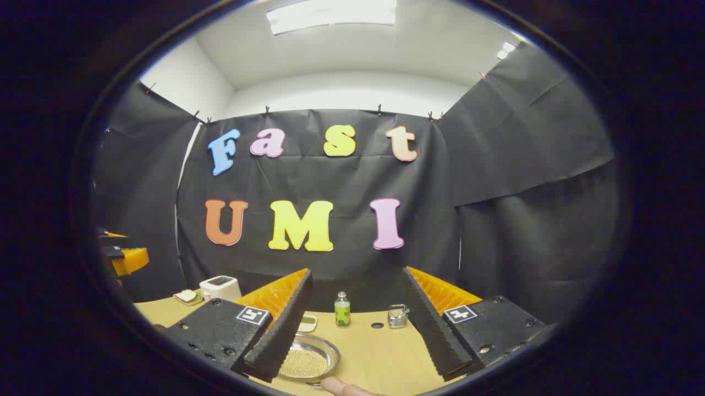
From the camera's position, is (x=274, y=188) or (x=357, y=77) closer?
(x=274, y=188)

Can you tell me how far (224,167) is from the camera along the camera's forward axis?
858 millimetres

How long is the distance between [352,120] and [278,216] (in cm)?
86.7

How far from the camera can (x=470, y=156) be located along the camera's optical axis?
2.590 ft

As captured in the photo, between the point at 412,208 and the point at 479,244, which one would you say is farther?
the point at 412,208

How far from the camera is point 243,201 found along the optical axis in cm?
88.8

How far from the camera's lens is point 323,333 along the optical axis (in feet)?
1.696

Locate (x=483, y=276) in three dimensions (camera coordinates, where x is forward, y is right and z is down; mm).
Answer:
(620, 634, 415)

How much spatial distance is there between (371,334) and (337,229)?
0.624 metres

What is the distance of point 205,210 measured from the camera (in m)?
0.776

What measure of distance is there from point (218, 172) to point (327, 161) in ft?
2.281

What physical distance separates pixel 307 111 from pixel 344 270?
1213 millimetres

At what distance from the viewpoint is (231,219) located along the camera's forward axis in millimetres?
845

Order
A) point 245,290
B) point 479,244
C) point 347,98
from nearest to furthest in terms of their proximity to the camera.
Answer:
point 479,244, point 245,290, point 347,98

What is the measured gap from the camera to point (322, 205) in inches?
38.16

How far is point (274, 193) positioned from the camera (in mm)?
946

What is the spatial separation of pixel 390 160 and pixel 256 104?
5.099 ft

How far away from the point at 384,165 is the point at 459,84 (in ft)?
7.049

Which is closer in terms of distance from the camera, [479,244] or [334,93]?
[479,244]

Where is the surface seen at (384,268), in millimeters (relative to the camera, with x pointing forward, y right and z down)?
(903, 166, 410)

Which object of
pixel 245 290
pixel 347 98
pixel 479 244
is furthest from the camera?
pixel 347 98

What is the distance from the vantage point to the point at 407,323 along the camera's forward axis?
0.559m

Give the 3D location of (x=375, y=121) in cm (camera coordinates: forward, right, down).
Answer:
(112.3, 15.5, -63.9)
